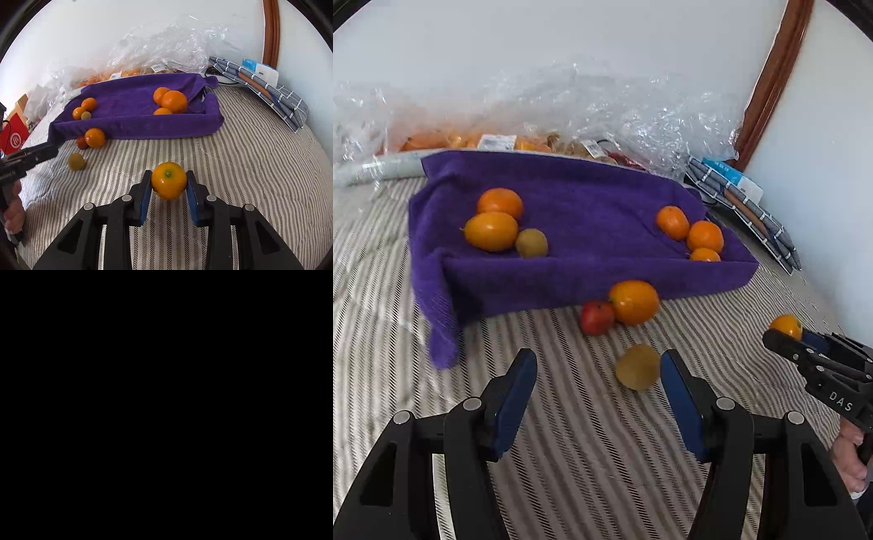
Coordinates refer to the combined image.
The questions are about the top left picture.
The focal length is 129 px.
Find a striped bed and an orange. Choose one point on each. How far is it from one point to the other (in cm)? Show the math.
Striped bed: at (249, 166), depth ≈ 14.3 cm
Orange: at (169, 183), depth ≈ 9.7 cm
Gap across the image ≈ 10.7 cm
Depth gap = 14.3 - 9.7 = 4.6 cm
Straight-line distance = sqrt(gap across the image^2 + depth gap^2) = sqrt(10.7^2 + 4.6^2) = 11.6 cm
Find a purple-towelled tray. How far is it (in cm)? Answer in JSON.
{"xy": [145, 126], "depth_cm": 17.6}
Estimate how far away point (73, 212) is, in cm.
10.8
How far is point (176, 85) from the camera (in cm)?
29.6
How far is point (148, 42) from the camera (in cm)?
35.9
